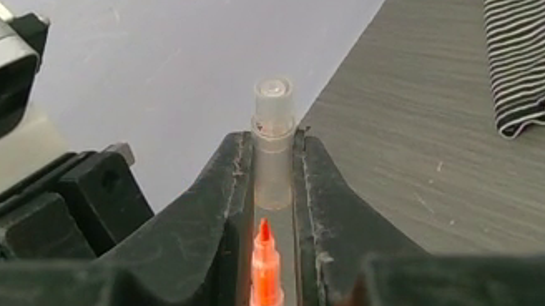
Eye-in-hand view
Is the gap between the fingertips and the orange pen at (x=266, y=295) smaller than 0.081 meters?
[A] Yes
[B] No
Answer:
[A] Yes
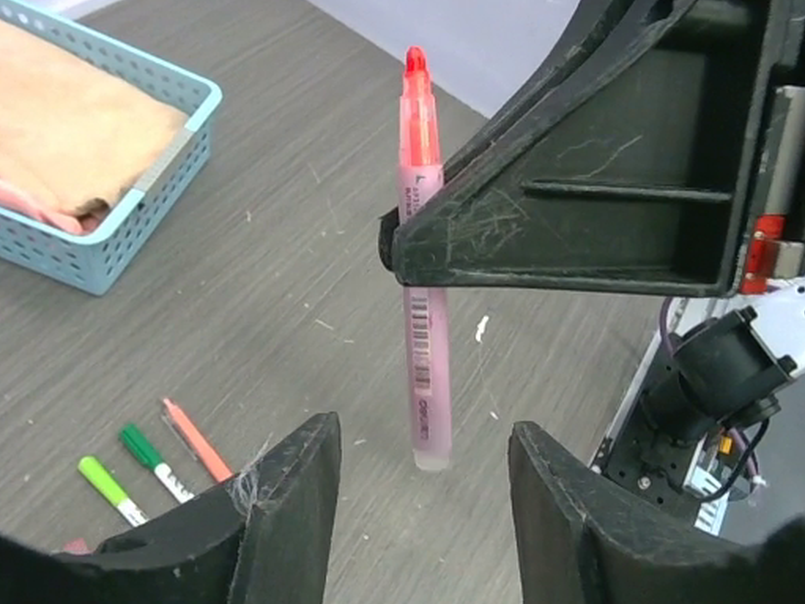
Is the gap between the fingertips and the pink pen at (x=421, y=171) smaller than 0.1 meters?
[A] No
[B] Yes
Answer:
[B] Yes
